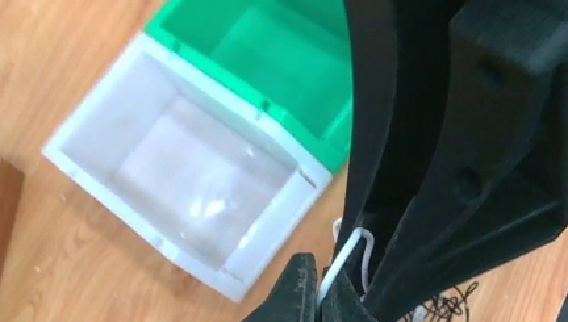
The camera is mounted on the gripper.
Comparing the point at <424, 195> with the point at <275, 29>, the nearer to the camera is the point at <424, 195>.
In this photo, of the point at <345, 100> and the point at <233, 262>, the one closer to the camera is the point at <233, 262>.
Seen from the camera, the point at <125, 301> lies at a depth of 466 millimetres.
